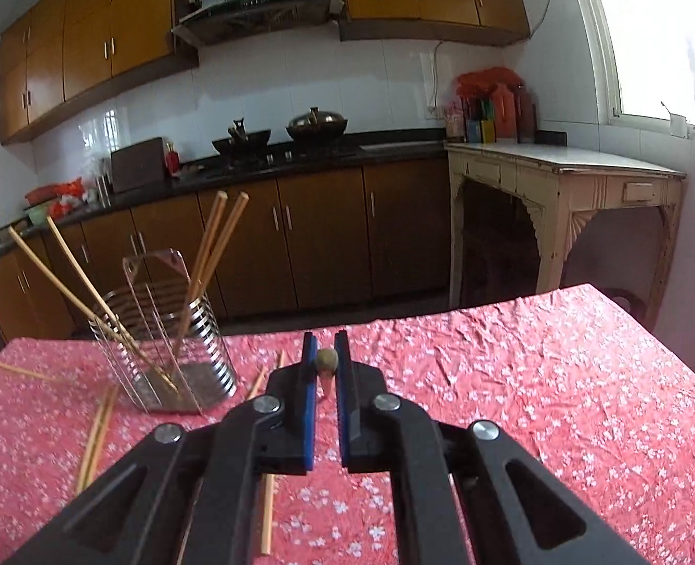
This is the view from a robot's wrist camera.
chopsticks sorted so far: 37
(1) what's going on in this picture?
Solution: a dark two-fingered gripper is over a pink floral tablecloth with chopsticks and a metal holder on it, in a kitchen with brown cupboards and pans on the counter behind.
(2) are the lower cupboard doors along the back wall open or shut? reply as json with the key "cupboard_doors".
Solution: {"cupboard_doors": "shut"}
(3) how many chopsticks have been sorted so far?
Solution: 37 chopsticks
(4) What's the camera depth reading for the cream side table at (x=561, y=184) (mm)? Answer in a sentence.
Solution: I'd say 600 mm.
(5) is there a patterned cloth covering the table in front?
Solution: yes, the table has a flowery cloth on it.
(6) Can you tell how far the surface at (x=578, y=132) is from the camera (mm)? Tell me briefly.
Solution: About 1183 mm from the camera.
